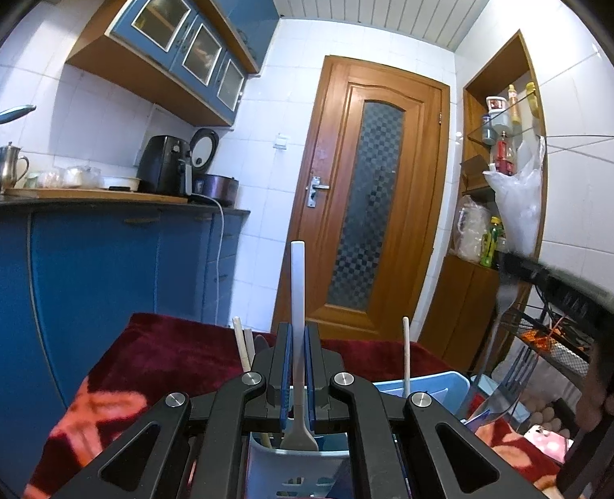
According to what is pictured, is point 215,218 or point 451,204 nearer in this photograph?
point 215,218

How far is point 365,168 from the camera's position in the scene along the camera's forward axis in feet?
4.457

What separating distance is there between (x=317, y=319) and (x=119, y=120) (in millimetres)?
1556

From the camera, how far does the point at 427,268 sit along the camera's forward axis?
1.380 meters

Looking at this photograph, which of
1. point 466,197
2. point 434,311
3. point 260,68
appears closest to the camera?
point 466,197

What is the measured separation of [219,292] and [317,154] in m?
0.962

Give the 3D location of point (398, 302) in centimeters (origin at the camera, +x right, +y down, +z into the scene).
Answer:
(56.3, 31.8, 141.7)

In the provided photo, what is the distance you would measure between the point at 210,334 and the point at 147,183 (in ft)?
2.781

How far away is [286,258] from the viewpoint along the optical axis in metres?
1.456

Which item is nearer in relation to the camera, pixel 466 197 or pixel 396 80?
pixel 466 197

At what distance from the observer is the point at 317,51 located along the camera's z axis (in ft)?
4.276

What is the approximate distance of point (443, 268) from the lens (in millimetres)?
1232

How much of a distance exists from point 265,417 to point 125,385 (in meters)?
0.255

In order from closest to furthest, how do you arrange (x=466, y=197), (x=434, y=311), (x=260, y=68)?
(x=466, y=197), (x=434, y=311), (x=260, y=68)

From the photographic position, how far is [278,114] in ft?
4.545

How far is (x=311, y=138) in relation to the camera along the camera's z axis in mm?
1364

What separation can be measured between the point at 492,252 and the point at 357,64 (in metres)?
1.380

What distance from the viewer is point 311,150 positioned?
4.503 ft

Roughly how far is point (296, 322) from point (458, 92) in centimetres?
186.8

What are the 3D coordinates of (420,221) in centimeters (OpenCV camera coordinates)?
(67.0, -17.0, 135.9)

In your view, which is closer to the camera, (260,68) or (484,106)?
(484,106)

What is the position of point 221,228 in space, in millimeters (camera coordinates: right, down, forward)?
(-420, -106, 1178)

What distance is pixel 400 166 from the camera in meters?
1.335
